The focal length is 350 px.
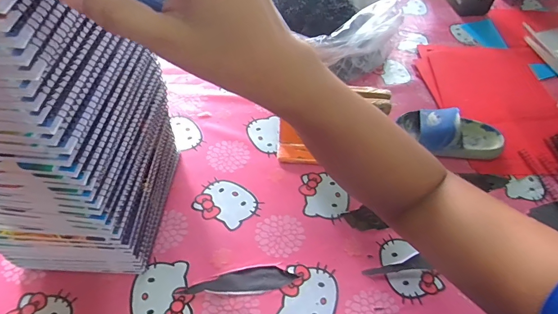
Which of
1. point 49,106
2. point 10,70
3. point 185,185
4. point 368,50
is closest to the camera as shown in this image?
point 10,70

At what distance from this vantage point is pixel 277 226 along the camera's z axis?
19.67 inches

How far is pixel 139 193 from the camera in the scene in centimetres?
40.8

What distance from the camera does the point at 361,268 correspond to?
0.467 metres

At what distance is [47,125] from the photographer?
25.2cm

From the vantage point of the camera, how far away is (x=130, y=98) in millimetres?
363

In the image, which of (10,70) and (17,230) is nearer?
(10,70)

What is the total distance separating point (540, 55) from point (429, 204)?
0.698m

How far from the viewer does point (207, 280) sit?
1.479 feet

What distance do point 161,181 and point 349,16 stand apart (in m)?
0.440

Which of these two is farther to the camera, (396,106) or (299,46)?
(396,106)

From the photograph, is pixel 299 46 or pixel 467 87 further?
pixel 467 87

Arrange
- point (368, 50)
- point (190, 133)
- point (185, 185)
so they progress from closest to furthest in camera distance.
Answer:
point (185, 185) → point (190, 133) → point (368, 50)

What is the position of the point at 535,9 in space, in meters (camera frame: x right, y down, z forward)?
(0.672, -0.387, 0.907)

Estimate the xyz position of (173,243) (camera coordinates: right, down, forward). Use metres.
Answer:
(-0.142, 0.116, 0.479)

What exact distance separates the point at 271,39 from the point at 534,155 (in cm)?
57.4

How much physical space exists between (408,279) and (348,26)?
1.383 ft

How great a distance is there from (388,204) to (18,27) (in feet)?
0.954

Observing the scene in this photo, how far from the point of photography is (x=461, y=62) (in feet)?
2.331

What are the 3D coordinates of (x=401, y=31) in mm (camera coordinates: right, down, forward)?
(282, -289, 804)

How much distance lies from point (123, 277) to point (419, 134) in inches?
19.00

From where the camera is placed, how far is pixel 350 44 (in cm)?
62.3

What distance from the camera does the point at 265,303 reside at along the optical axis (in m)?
0.435
